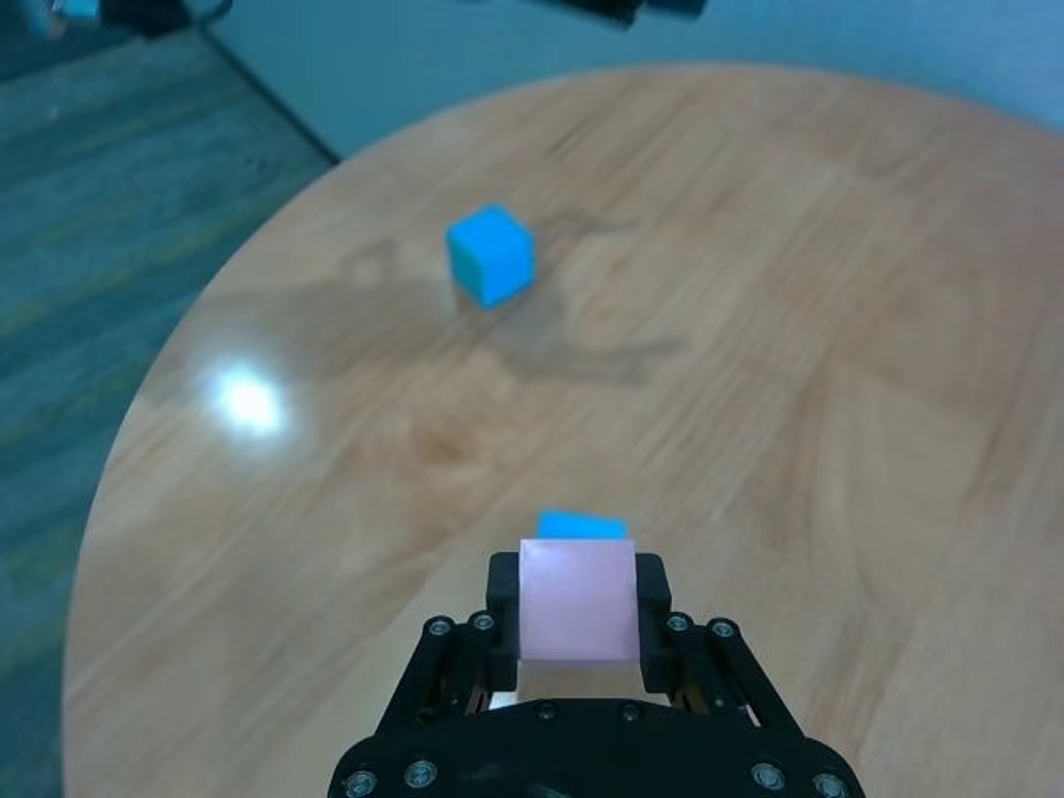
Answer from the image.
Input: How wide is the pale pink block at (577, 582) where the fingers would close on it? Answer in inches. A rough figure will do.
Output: About 1 in.
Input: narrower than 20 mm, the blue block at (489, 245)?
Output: Nope.
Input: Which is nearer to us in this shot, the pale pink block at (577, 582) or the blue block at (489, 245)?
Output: The pale pink block.
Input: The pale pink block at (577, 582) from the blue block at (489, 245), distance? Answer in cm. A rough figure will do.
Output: About 19 cm.
